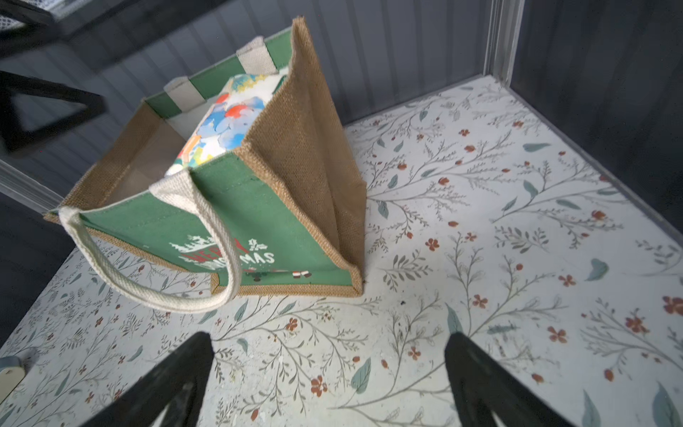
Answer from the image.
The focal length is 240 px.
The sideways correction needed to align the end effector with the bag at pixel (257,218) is 2.6 inches to the left.
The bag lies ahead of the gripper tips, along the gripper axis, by 4.8 inches.
